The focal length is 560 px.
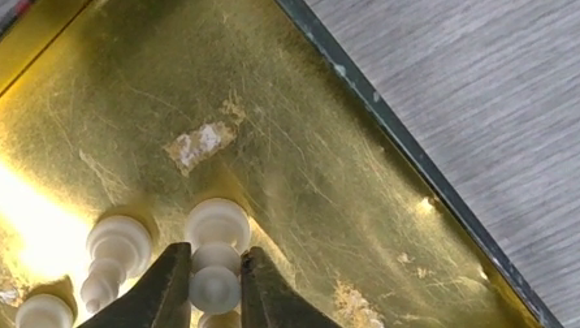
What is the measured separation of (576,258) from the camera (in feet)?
0.579

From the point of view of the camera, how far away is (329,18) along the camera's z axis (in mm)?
153

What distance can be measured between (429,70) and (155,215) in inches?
3.43

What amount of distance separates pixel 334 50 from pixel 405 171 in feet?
0.129

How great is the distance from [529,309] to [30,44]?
0.164m

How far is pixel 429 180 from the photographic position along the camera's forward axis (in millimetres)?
160

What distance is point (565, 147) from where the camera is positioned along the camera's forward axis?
16.6cm

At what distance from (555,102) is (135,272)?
4.95 inches

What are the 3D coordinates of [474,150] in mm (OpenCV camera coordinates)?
(51, -4, 165)

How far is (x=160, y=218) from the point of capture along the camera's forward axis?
164 millimetres

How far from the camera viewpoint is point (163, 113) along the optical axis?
6.09 inches

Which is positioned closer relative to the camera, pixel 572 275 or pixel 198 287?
pixel 198 287

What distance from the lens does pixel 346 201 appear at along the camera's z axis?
0.164 metres

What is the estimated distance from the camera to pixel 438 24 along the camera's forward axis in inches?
6.08

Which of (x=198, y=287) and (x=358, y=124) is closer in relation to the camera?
(x=198, y=287)

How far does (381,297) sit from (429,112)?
0.057 meters

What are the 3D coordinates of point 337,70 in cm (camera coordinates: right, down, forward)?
(1.2, -2.4, 15.2)

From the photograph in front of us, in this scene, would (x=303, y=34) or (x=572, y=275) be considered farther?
(x=572, y=275)

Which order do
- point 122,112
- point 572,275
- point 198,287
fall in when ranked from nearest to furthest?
1. point 198,287
2. point 122,112
3. point 572,275

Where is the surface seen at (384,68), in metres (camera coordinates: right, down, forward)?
(0.025, -0.026, 0.157)

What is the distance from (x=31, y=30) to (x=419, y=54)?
0.102 m

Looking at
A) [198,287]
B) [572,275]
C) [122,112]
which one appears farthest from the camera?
[572,275]

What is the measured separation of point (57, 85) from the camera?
151 millimetres
